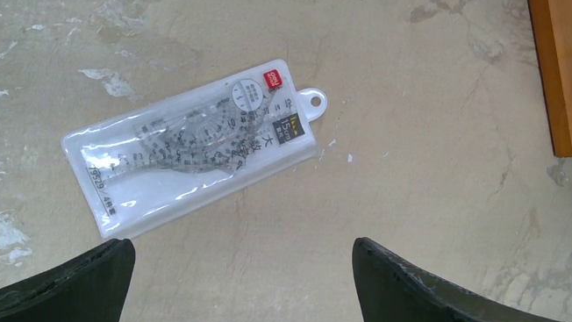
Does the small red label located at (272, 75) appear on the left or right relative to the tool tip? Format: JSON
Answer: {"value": "right"}
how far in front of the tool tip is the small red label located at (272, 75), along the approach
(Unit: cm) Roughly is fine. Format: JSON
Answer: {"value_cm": 18}
